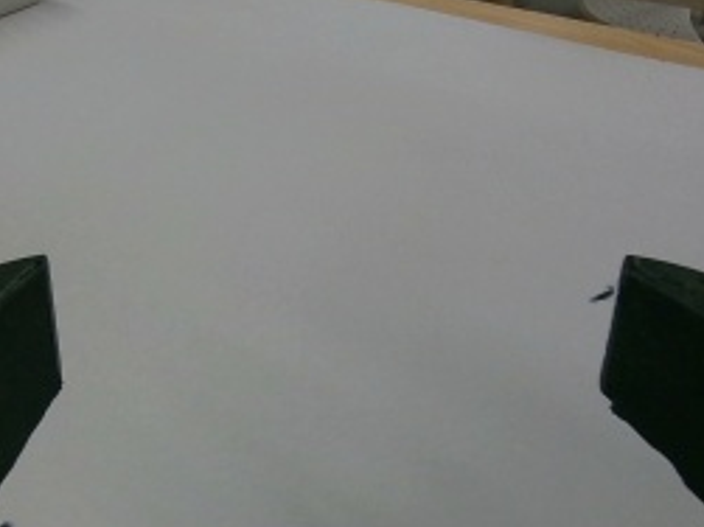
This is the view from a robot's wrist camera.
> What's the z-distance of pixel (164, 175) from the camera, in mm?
273 millimeters
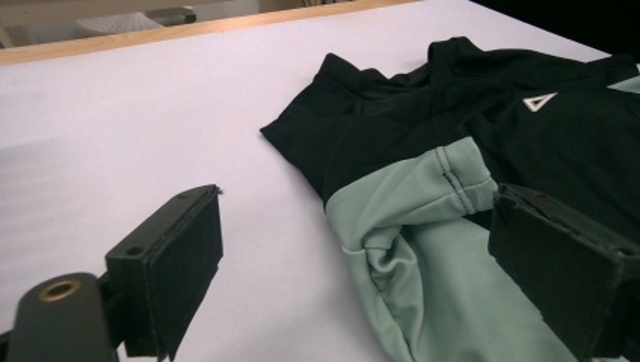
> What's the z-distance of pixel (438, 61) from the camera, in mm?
303 millimeters
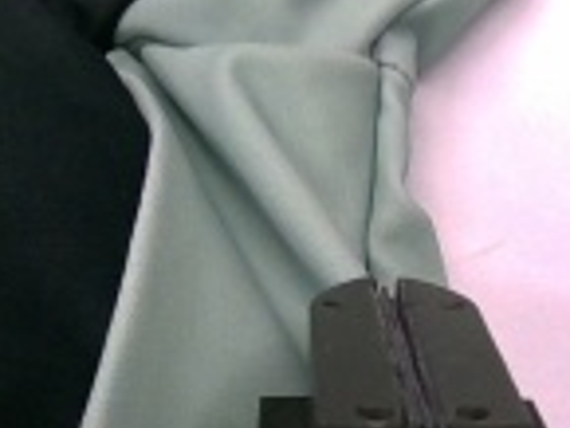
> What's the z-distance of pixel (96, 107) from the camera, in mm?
133 millimeters
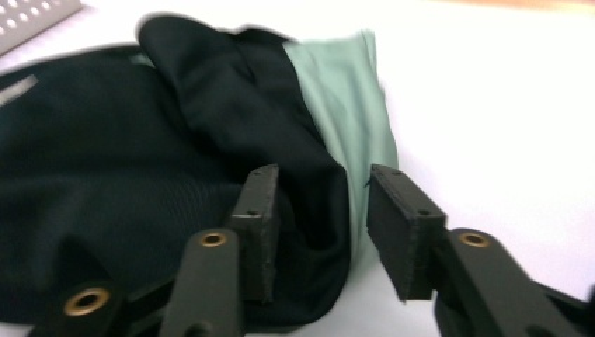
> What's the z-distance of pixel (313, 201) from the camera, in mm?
149 millimeters
